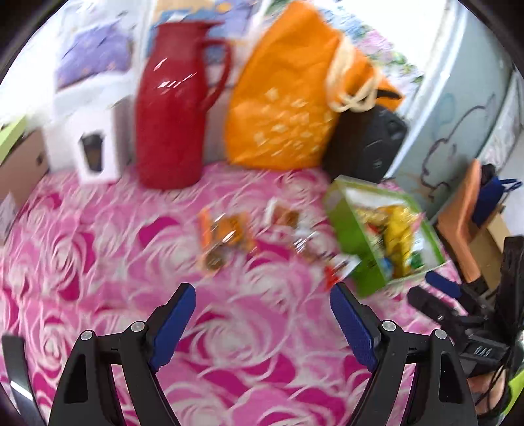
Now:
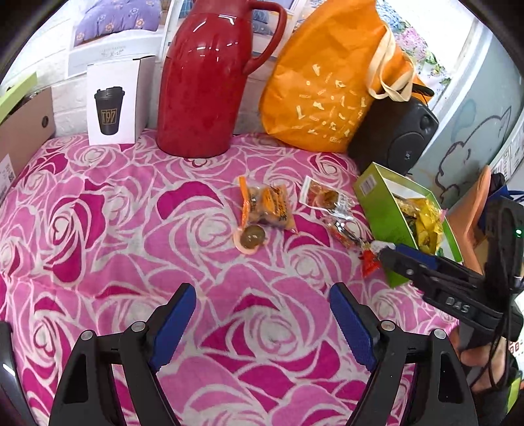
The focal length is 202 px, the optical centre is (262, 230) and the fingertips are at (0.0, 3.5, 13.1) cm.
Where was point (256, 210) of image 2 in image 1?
[215, 238]
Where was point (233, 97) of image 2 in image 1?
[197, 131]
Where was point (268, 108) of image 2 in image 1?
[230, 138]
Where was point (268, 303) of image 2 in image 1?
[227, 318]
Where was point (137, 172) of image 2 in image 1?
[120, 208]
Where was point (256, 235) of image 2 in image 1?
[218, 259]
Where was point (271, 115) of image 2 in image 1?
[234, 144]
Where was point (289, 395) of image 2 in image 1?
[246, 396]
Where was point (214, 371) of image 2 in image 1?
[180, 371]
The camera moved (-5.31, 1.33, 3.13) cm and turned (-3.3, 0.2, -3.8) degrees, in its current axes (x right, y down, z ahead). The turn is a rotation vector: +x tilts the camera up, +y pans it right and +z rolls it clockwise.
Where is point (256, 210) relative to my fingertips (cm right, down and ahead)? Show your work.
In image 1: (215, 238)
Lens distortion: small
Without the rotation = (215, 238) rotated by (3.3, -0.2, 3.8) degrees = (214, 223)
Disparity in x = 214 - 256 = -42 px
Pixels from centre = 214 - 262 = -48 px
Depth = (focal length * move right - pixels from centre * move ahead) / disparity = (202 * (-5.31) - (-48) * 3.13) / (-42) = (-1072.62 - (-150.24)) / (-42) = -922.38 / (-42) = 22.0 cm
Right of the camera = (x - centre x) * depth / focal length = (256 - 262) * 22.0 / 202 = -0.7 cm
Down from the camera = (y - centre y) * depth / focal length = (210 - 230) * 22.0 / 202 = -2.2 cm
From the fingertips = (right, down, depth) - fingertips = (-0.7, -2.2, 22.0) - (0.0, 3.5, 13.1) = (-0.7, -5.7, 8.9) cm
Would the fingertips close on that exact spot? no
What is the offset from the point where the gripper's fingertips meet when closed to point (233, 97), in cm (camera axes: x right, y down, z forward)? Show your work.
In image 1: (197, 131)
Lens distortion: too large to triangulate
Estimated depth ≈ 24.9 cm
Right of the camera ≈ -4.3 cm
Down from the camera ≈ -19.5 cm
From the fingertips = (right, down, depth) - fingertips = (-4.3, -19.5, 24.9) - (0.0, 3.5, 13.1) = (-4.3, -23.0, 11.8) cm
Would the fingertips close on that exact spot? no
